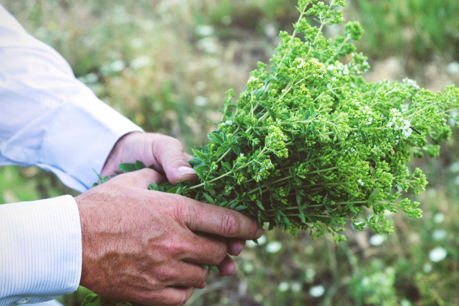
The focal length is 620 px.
| farther from viewpoint the shirt cuff at column 82, row 140 vs the surface at column 435, row 223 | the surface at column 435, row 223 |
| front-most of the surface at column 93, row 130, the surface at column 197, row 194 | the surface at column 197, row 194 |
| dist the surface at column 93, row 130 to the shirt cuff at column 82, row 140 | 15 millimetres |
| depth at the surface at column 85, row 144 | 606 millimetres |
| Distance (the surface at column 197, row 194, the surface at column 435, row 223) | 415 millimetres |
